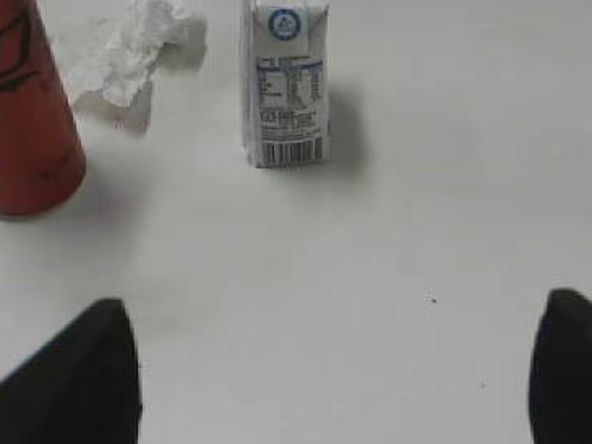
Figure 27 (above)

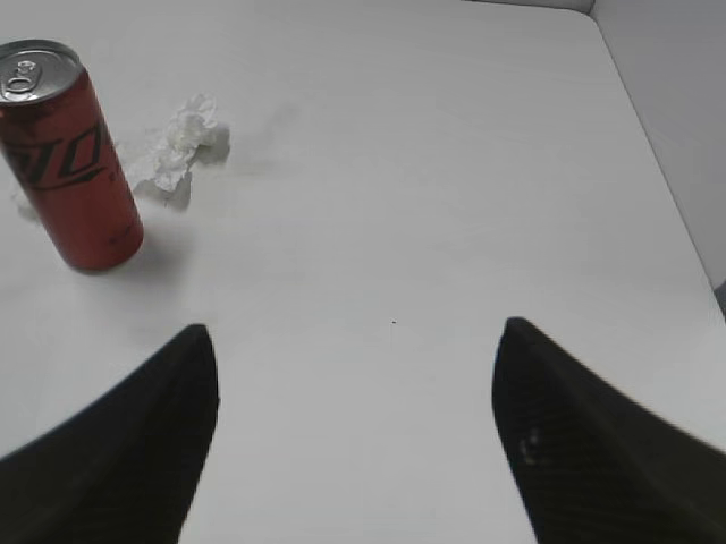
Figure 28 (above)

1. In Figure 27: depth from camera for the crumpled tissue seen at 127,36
Approx. 17.4 in
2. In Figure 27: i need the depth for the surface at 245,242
Approx. 15.0 in
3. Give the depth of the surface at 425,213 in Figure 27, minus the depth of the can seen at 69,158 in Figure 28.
3.8 in
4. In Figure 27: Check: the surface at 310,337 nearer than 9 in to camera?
Nope
